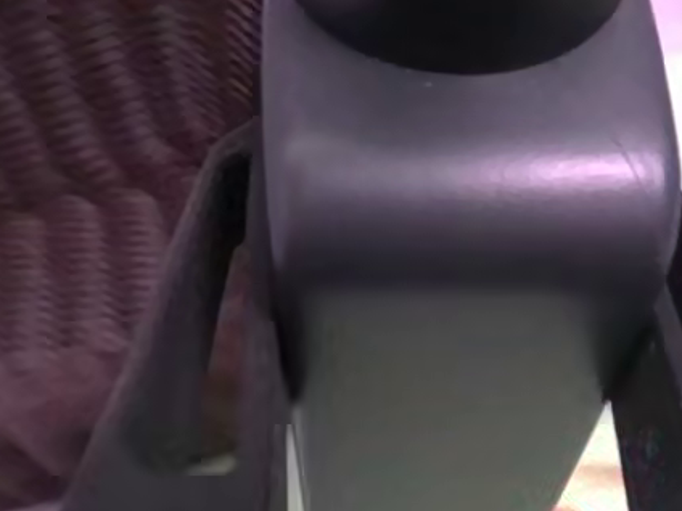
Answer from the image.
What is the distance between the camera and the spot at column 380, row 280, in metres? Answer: 0.10 m
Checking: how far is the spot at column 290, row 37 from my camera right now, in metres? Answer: 0.10 m
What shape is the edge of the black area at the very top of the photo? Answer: Its edge is a rounded curve.
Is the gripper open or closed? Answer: It can't be told for sure from this photo, because the large dark object up close hides how the gripper's parts meet.
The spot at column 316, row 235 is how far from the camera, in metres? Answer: 0.10 m
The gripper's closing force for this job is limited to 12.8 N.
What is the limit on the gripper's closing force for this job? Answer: The closing force is limited to 12.8 N.
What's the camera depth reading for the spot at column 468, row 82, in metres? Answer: 0.10 m
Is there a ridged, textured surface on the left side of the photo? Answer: Yes, a ridged, textured surface is on the left.
